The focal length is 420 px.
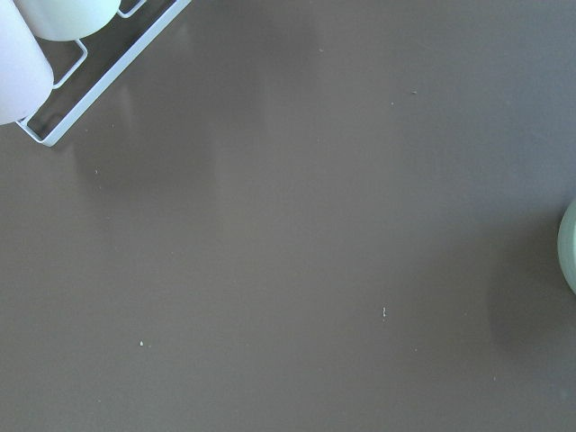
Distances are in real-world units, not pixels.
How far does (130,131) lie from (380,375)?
30.7 centimetres

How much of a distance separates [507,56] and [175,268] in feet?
1.151

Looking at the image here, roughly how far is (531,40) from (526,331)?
0.259 m

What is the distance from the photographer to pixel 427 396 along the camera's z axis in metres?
0.360

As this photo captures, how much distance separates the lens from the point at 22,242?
370mm

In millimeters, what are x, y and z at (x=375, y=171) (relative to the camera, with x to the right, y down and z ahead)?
(77, -42, 371)

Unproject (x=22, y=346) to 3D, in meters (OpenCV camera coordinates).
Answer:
(-0.232, 0.112, 0.365)

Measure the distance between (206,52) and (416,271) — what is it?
0.888 feet

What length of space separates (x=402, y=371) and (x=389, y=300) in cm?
6.2

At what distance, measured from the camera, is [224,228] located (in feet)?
1.212

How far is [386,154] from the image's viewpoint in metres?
0.371

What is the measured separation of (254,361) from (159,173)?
0.185 meters

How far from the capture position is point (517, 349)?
36.2 centimetres

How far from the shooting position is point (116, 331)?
14.35 inches

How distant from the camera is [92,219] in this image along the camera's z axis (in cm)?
37.1

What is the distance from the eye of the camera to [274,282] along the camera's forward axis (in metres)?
0.366

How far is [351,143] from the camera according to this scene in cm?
37.2

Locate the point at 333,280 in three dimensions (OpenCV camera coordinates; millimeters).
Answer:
(39, 54, 366)
